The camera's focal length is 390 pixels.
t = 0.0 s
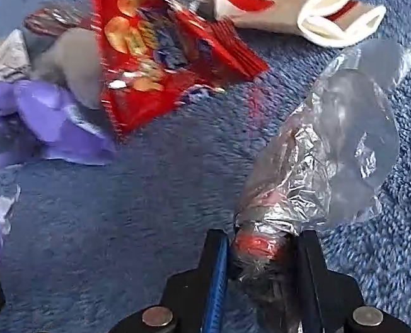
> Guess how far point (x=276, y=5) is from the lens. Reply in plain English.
181 millimetres, roughly.
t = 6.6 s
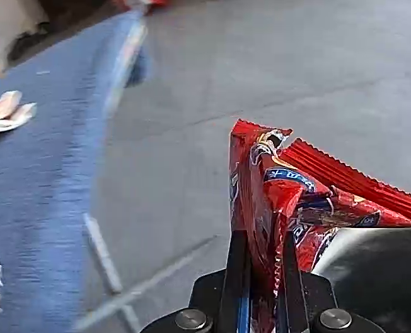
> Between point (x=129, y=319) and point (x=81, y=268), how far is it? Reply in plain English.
Approximately 257 millimetres.
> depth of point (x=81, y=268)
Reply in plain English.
I'd say 259 millimetres.
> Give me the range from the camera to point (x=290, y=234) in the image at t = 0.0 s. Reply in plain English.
Depth: 114 millimetres.
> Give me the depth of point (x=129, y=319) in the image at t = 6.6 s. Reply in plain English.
About 480 millimetres from the camera.
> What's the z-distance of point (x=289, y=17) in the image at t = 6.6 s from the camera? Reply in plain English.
The camera is 1266 millimetres from point (x=289, y=17) in the image at t = 6.6 s.
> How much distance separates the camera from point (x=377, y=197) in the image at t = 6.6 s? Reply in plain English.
119 millimetres from the camera.
